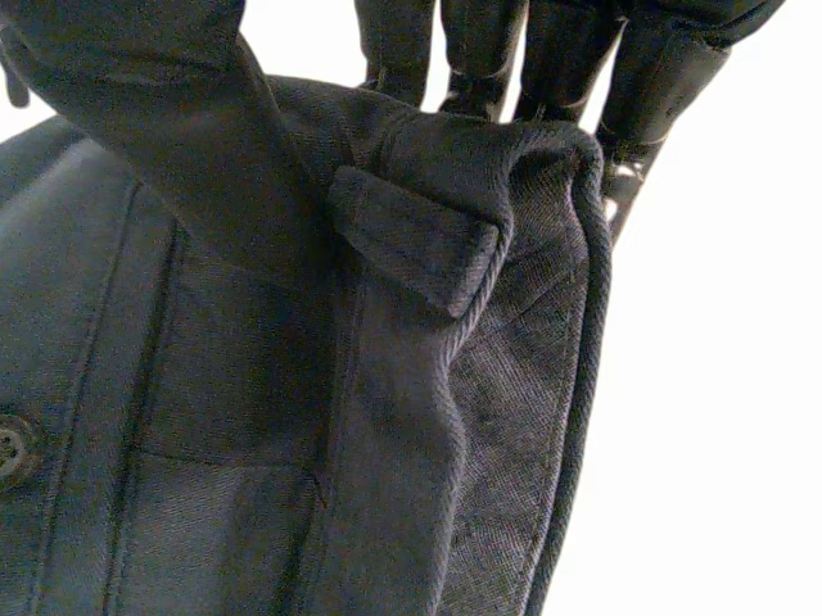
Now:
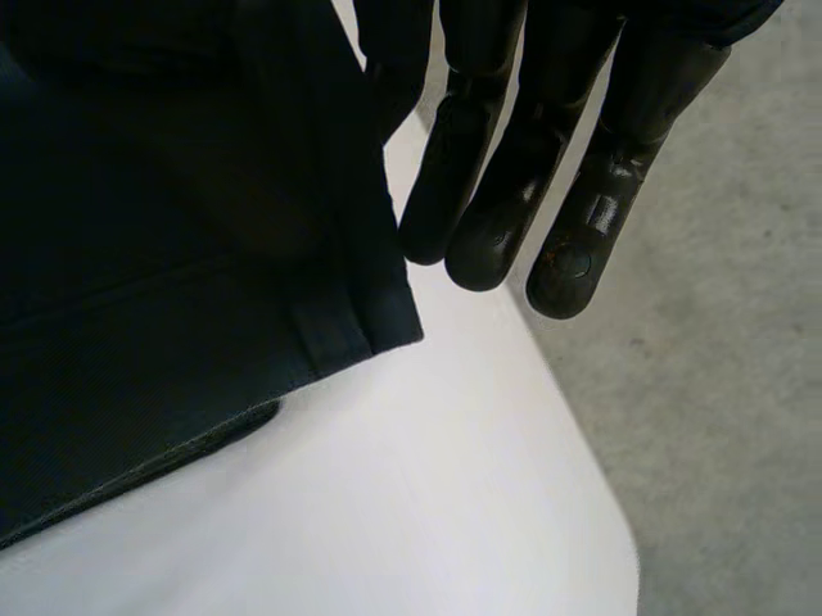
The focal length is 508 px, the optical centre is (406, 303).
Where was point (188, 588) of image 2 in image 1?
out of view
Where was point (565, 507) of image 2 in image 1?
out of view
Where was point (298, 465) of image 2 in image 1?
out of view
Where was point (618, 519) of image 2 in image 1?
out of view
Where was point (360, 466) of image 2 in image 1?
out of view
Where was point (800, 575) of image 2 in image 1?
out of view
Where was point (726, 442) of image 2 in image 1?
out of view
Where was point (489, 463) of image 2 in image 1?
out of view
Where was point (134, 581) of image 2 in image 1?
out of view
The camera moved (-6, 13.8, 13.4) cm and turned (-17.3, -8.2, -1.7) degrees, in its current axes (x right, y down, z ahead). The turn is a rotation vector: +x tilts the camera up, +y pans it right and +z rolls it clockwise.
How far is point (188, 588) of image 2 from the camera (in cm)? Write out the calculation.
Match in image 1: out of view, so can't triangulate
Depth by eye ~ 18.2 cm
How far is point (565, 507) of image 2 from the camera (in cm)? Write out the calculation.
Match in image 1: out of view, so can't triangulate
Depth by eye ~ 48.7 cm
